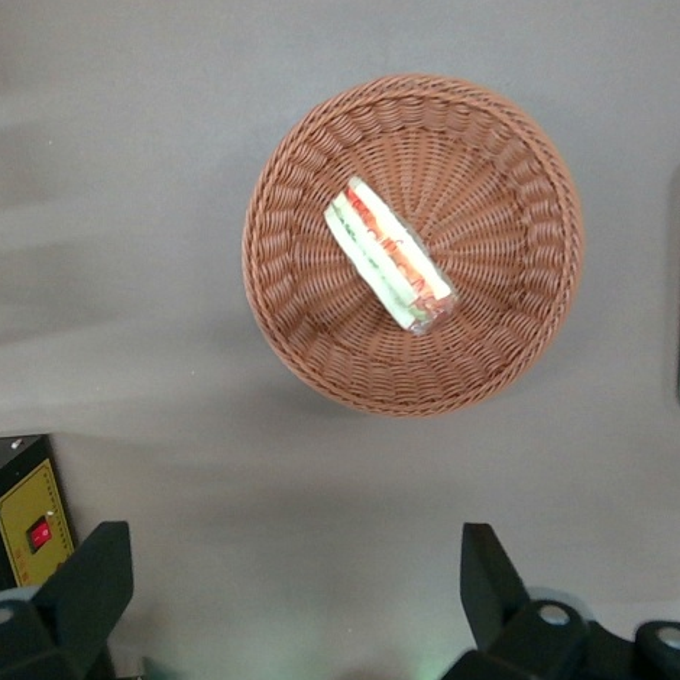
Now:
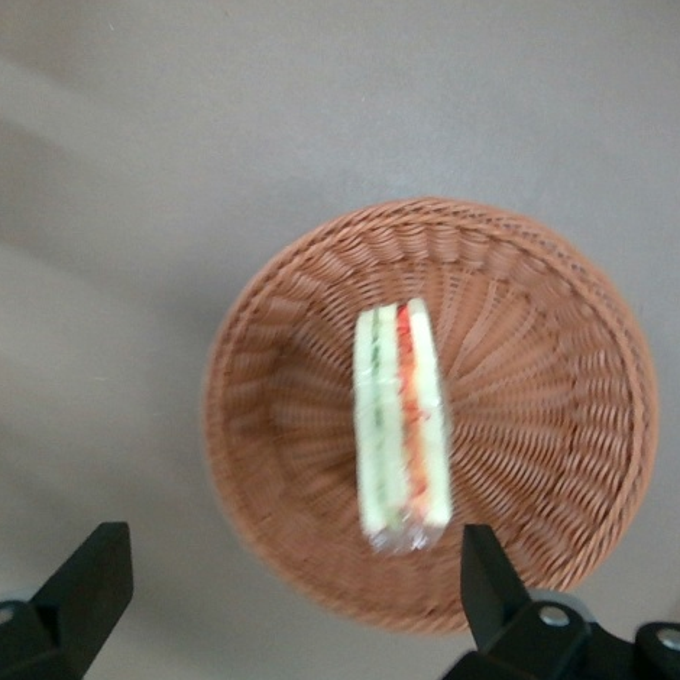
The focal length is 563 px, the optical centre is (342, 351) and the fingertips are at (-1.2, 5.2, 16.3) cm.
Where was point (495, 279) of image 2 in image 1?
[395, 131]
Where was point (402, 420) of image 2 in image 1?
[388, 253]
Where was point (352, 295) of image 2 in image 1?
[312, 206]
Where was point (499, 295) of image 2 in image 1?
[405, 139]
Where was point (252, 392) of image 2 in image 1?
[293, 311]
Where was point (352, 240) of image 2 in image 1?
[286, 168]
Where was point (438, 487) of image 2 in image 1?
[432, 275]
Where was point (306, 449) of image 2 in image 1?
[349, 327]
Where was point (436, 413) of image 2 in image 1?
[406, 236]
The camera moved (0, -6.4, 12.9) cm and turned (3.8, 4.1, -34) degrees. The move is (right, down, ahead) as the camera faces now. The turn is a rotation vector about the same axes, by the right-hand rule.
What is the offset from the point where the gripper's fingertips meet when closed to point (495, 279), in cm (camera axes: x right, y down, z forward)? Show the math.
Same point in image 1: (395, 131)
Lens distortion: small
Without the rotation = (395, 131) rotated by (-3.8, -4.1, 34) degrees = (456, 226)
Disparity in y = 226 - 279 = -53 px
Pixels from centre = 226 - 351 = -125 px
Depth = (focal length * move down - pixels from centre * move ahead) / disparity = (563 * (-6.4) - (-125) * 12.9) / (-53) = (-3603.2 - (-1612.5)) / (-53) = -1990.7 / (-53) = 37.6 cm
Right of the camera = (x - centre x) * depth / focal length = (495 - 342) * 37.6 / 563 = 10.2 cm
Down from the camera = (y - centre y) * depth / focal length = (279 - 351) * 37.6 / 563 = -4.8 cm
From the fingertips = (right, down, depth) - fingertips = (10.2, -4.8, 37.6) - (-1.2, 5.2, 16.3) = (11.4, -10.0, 21.3) cm
Between the fingers? no
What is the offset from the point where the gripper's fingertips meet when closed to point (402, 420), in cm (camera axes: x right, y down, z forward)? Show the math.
Same point in image 1: (388, 253)
Lens distortion: small
Without the rotation = (388, 253) rotated by (-3.8, -4.1, 34) degrees = (385, 320)
Disparity in y = 320 - 420 = -100 px
Pixels from centre = 320 - 351 = -31 px
Depth = (focal length * move down - pixels from centre * move ahead) / disparity = (563 * (-6.4) - (-31) * 12.9) / (-100) = (-3603.2 - (-399.9)) / (-100) = -3203.3 / (-100) = 32.0 cm
Right of the camera = (x - centre x) * depth / focal length = (402 - 342) * 32.0 / 563 = 3.4 cm
Down from the camera = (y - centre y) * depth / focal length = (420 - 351) * 32.0 / 563 = 3.9 cm
From the fingertips = (right, down, depth) - fingertips = (3.4, 3.9, 32.0) - (-1.2, 5.2, 16.3) = (4.6, -1.3, 15.7) cm
Between the fingers? no
